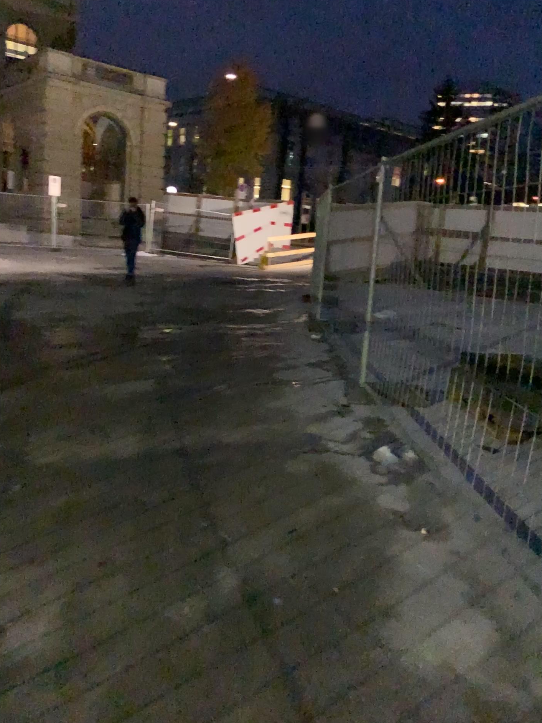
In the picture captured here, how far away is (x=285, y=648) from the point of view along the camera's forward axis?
6.87 feet

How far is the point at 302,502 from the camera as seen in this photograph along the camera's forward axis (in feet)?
10.4

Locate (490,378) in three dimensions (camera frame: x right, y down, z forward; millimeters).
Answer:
(970, 74, 2709)

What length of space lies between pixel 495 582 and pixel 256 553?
39.3 inches

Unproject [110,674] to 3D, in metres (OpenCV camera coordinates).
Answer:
(-0.50, 0.97, 1.91)

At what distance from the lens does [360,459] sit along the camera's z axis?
150 inches

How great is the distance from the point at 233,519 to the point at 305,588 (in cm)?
63

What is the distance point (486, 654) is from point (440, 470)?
1584mm

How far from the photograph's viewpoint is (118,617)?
219 cm

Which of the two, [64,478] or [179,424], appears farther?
[179,424]

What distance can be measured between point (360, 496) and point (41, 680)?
186 cm

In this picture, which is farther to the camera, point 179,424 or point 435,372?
point 179,424

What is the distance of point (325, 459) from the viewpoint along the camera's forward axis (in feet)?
12.5

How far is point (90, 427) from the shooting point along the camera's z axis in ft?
13.6

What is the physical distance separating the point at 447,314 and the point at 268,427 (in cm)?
162

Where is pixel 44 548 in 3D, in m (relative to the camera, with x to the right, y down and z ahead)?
(-0.96, 0.79, 2.60)

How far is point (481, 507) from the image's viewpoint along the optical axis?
10.2 feet

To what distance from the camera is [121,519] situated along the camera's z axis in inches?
114

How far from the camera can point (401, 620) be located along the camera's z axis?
228 cm

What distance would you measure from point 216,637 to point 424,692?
0.70 meters
